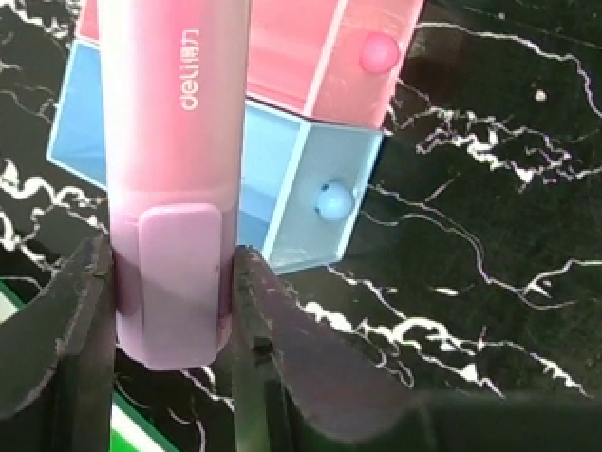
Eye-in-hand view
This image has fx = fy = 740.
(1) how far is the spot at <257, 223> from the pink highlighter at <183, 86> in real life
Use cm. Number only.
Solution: 31.1
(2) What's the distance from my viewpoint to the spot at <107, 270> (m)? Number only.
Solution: 0.125
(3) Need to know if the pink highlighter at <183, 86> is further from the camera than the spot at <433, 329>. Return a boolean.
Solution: false
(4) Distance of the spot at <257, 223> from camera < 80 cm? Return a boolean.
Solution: true
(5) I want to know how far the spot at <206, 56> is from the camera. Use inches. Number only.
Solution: 4.3
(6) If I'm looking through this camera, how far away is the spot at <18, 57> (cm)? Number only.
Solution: 54.0
